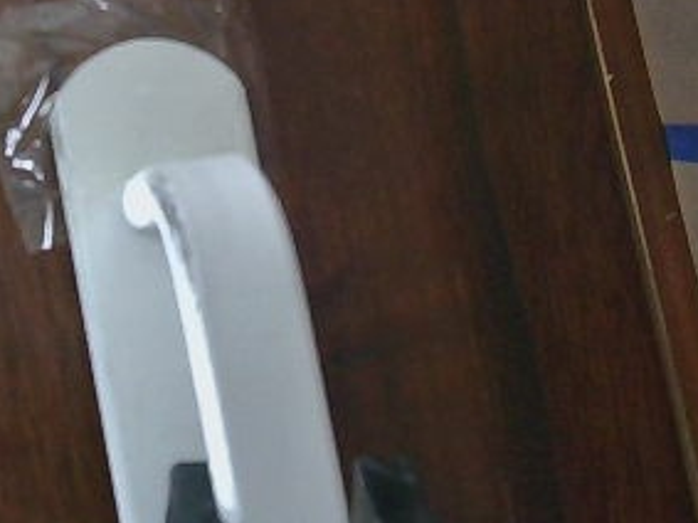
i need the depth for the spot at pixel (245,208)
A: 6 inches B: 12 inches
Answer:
A
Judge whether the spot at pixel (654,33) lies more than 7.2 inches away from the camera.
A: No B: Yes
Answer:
B
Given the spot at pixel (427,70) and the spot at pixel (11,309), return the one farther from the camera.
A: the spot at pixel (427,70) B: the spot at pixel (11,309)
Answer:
A
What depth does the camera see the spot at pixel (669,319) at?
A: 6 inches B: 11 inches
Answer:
B
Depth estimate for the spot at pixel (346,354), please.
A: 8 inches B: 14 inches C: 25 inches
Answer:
A
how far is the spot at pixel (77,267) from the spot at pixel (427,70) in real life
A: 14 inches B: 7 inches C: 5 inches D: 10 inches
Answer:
C
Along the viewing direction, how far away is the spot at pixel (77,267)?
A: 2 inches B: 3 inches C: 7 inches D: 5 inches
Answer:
C
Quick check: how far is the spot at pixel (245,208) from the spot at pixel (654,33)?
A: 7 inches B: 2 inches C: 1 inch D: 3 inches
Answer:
A
